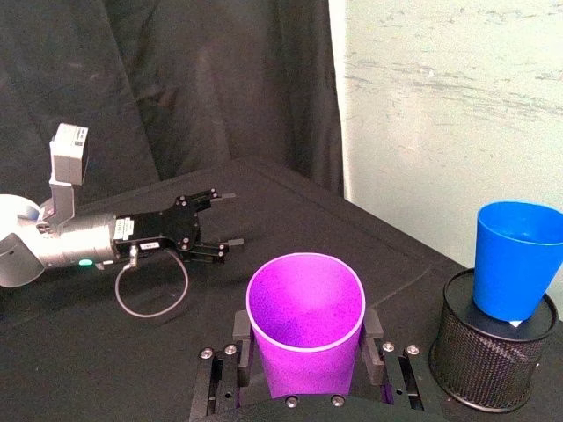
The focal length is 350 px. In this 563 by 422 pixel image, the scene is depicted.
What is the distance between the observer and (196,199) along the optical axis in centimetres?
45.0

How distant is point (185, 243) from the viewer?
0.397 m

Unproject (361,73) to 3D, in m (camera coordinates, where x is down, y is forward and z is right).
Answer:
(-0.355, 0.887, 0.207)

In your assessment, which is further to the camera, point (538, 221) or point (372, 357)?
point (538, 221)

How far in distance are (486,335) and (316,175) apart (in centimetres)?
79.4

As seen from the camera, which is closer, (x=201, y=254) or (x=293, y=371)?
(x=293, y=371)

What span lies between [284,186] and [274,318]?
56.6cm

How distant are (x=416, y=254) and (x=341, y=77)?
61.9 centimetres

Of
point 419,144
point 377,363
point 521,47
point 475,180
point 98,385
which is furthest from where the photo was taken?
point 419,144

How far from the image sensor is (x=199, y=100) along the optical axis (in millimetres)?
800

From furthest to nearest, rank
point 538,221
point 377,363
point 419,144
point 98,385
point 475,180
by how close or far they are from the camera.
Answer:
point 419,144, point 475,180, point 98,385, point 538,221, point 377,363

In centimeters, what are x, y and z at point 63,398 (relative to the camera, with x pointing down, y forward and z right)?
(19.6, 35.8, -22.6)

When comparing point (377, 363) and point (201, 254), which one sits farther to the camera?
point (201, 254)

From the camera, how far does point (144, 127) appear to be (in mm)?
764

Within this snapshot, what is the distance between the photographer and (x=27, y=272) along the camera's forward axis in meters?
0.389

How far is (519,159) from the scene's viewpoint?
60.9cm

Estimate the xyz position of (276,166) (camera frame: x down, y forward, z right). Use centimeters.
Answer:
(-10.6, 82.1, -0.9)

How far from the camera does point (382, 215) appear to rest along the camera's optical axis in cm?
100.5

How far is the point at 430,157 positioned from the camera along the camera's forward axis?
78.3cm

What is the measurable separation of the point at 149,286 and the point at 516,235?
446 mm

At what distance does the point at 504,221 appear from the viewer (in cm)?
28.2

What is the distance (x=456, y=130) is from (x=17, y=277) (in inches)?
30.15

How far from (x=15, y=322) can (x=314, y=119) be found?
0.779 metres
